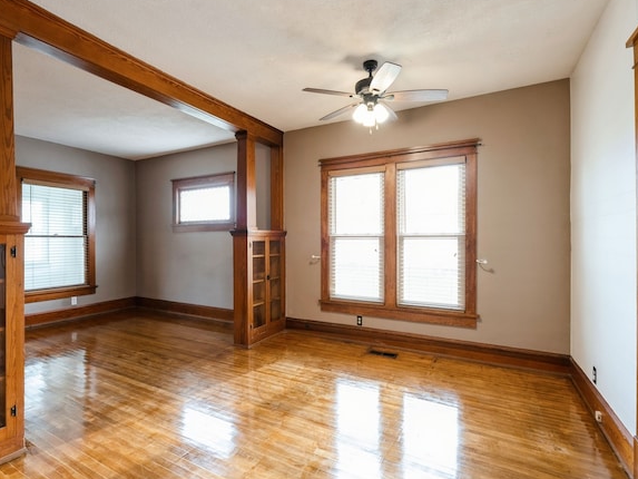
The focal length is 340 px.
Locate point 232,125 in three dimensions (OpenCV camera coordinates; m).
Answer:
(-1.03, -1.34, 3.99)

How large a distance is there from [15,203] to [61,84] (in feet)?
6.46

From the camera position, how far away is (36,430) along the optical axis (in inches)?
87.9

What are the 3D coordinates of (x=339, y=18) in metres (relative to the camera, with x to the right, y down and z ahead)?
(0.13, -1.53, 2.42)

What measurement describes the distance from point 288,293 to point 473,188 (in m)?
2.72

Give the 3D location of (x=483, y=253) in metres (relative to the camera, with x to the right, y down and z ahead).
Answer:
(1.77, 0.16, 3.72)

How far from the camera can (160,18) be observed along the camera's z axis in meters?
2.35

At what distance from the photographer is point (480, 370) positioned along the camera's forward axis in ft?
11.3

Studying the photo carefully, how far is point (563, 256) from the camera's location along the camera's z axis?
3390mm

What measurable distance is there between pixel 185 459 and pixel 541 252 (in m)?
3.59

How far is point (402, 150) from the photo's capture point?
408 cm

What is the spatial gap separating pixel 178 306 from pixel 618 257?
583 cm

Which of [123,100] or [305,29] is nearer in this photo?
[305,29]

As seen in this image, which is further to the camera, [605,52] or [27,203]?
[27,203]

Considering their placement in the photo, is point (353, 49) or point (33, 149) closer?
point (353, 49)

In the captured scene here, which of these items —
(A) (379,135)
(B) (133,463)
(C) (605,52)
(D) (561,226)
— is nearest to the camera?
(B) (133,463)

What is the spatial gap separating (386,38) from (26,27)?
2452mm

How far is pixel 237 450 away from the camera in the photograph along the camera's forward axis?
2068 millimetres

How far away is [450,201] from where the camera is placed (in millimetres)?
3890

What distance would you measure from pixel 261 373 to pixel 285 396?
0.56m

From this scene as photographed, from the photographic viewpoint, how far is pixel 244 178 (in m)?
4.23

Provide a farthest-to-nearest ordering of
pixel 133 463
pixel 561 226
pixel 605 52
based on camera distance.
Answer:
pixel 561 226 → pixel 605 52 → pixel 133 463

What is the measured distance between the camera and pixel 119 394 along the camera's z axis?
2.78 meters
